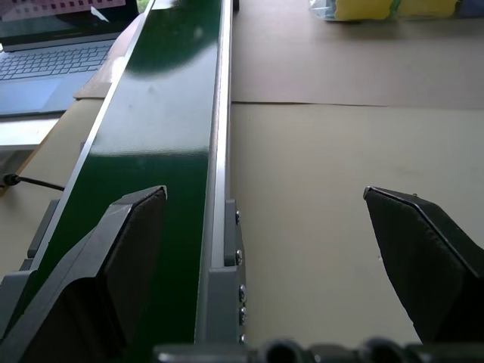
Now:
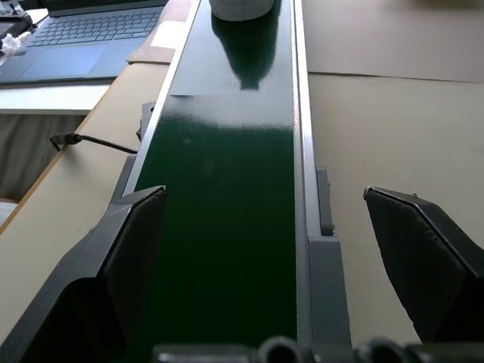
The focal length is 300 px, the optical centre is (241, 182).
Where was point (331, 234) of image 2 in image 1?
[234, 263]
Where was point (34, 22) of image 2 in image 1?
out of view
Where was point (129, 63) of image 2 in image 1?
[77, 100]
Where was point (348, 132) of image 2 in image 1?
[278, 159]
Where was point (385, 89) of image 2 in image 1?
[314, 116]
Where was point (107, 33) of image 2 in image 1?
[62, 67]
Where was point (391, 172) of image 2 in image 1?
[315, 196]
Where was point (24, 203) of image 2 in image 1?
out of view
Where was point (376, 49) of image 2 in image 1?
[308, 78]
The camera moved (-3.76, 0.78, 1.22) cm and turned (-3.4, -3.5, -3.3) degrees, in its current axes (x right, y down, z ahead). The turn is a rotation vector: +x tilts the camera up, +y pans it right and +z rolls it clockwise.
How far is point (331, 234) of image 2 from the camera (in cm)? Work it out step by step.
Same point in image 1: (234, 263)
Lens distortion: small
Without the rotation = (234, 263) rotated by (3.4, 3.5, 3.3) degrees = (248, 244)
Disparity in x = 248 - 331 = -83 px
Pixels from centre = 248 - 241 = 7 px
Depth = (focal length * move right - pixels from centre * move ahead) / disparity = (300 * (-3.76) - 7 * 1.22) / (-83) = (-1128 - 8.54) / (-83) = -1136.54 / (-83) = 13.7 cm
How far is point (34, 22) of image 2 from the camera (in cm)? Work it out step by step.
Same point in image 1: out of view, so can't triangulate
Depth by eye ~ 58.9 cm
